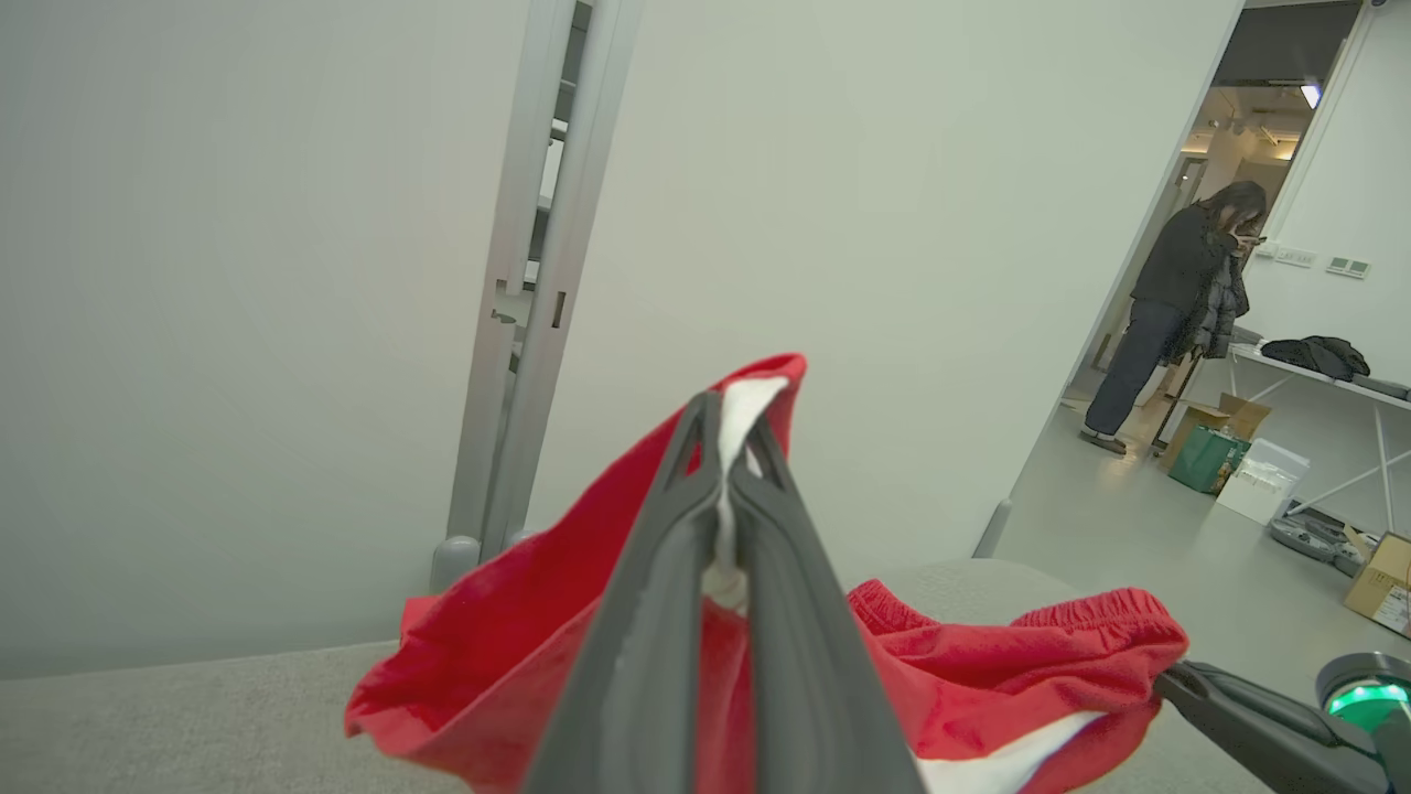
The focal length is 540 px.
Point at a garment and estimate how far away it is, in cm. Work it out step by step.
Pixel: (1159, 318)
Edges: (1099, 432), (1164, 303)
Apparent size = √((1164 − 1099)² + (432 − 303)²) = 144 px
True size ≈ 77.6 cm
Distance from the camera = focal length × true size / apparent size = 540 × 77.6 / 144 = 291.0 cm
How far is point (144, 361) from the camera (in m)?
0.363
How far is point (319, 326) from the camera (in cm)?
40.9
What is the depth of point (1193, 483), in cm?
274.8
